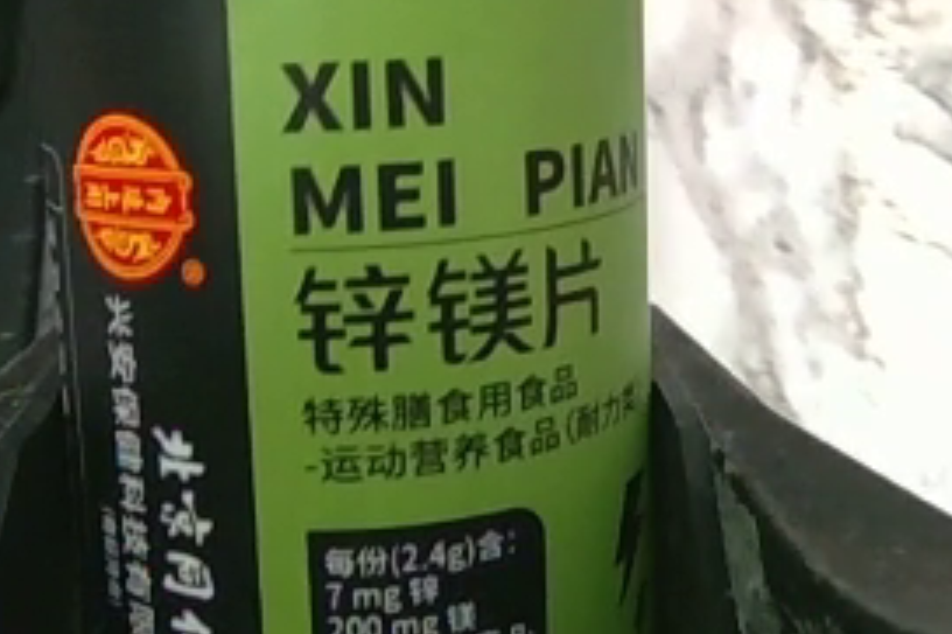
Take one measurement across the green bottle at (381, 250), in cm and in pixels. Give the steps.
Physical size ≈ 4.4 cm
Edges: (56, 259), (640, 244)
Size in pixels = sqrt((640 - 56)^2 + (259 - 244)^2) = 584 px
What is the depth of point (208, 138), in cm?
9.2
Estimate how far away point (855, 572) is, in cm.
7.8
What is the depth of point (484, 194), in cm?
9.3
